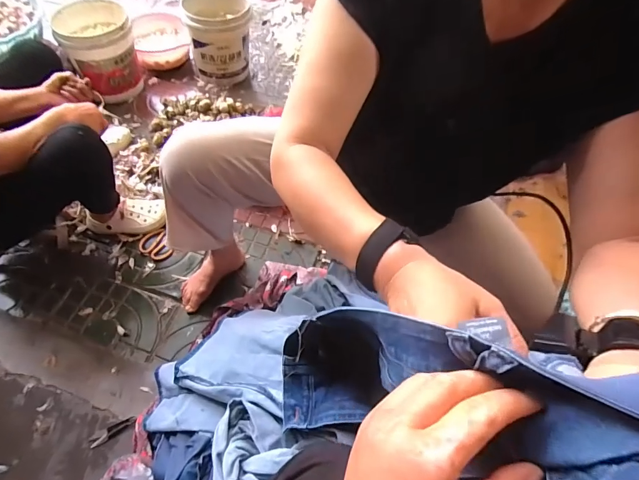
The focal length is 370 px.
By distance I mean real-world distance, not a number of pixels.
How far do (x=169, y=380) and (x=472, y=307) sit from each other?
64.6cm

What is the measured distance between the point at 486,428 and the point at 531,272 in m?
0.70

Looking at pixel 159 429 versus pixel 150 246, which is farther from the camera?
pixel 150 246

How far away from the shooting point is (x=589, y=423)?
200 mm

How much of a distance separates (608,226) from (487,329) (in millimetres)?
310

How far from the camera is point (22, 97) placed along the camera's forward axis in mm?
870

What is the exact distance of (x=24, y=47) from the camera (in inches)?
35.12

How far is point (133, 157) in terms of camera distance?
123.1 centimetres

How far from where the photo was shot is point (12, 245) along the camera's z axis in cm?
95.6

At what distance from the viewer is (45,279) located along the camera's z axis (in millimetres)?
939

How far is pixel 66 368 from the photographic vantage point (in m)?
0.78

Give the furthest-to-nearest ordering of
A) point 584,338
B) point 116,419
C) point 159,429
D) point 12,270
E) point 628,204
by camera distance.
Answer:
1. point 12,270
2. point 116,419
3. point 159,429
4. point 628,204
5. point 584,338

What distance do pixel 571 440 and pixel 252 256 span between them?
926 millimetres

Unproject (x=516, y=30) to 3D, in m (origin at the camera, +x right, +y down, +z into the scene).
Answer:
(0.204, -0.219, 0.431)

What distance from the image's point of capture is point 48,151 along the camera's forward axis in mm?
761

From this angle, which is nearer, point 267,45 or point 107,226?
point 107,226

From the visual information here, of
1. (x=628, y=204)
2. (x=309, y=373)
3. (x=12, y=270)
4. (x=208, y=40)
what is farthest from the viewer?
(x=208, y=40)

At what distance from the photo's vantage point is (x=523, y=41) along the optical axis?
17.19 inches

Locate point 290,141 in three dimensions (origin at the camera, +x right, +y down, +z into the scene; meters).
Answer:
(-0.038, -0.116, 0.446)

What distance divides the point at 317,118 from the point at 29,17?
4.416 feet

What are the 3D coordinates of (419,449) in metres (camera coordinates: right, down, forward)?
(0.052, 0.112, 0.195)

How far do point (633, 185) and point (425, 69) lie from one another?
259mm

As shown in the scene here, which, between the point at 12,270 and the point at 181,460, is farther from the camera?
the point at 12,270
